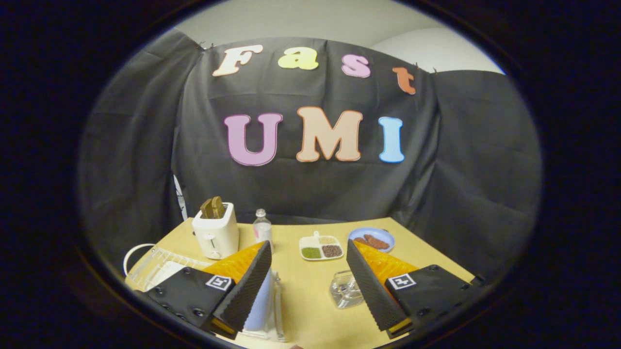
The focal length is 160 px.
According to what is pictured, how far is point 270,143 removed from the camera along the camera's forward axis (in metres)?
0.775

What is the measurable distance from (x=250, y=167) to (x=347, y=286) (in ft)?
2.475

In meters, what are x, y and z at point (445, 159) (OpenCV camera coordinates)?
(0.908, -0.172, 0.806)

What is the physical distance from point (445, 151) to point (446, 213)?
48.8cm

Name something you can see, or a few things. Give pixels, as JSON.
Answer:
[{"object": "plate", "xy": [261, 300]}, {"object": "rack", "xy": [278, 310]}]

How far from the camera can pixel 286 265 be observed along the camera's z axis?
17.80 inches

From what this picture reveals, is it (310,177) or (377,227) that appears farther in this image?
(310,177)

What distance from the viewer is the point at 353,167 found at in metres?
0.864

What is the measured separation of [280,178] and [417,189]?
89.5cm

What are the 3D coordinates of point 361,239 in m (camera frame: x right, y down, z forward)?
(0.200, 0.282, 0.602)

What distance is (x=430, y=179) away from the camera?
3.025 ft

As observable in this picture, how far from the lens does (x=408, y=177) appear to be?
2.943 ft

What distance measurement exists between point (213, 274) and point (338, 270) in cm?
46.6

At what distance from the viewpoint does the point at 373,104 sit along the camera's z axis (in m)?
0.783

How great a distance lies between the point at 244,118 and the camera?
72.3 cm

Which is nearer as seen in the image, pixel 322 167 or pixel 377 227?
pixel 377 227

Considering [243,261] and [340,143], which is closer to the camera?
[243,261]

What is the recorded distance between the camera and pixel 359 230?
661mm
